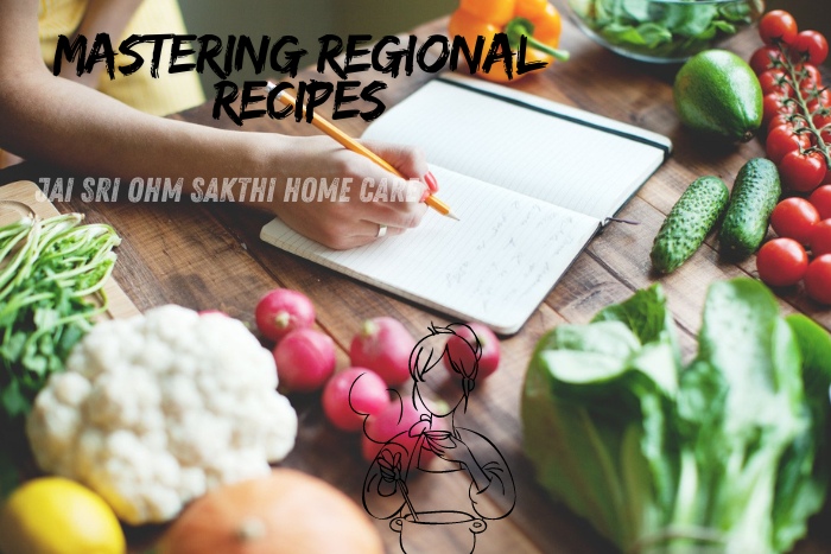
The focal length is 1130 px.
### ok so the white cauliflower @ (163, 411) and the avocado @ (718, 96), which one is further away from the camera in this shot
avocado

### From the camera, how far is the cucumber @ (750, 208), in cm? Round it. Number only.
81

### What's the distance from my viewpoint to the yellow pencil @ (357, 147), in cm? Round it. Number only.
82

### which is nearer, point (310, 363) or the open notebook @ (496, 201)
point (310, 363)

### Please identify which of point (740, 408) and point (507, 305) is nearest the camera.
point (740, 408)

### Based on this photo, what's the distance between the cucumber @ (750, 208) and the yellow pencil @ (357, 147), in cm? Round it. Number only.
28

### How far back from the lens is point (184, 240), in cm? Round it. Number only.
82

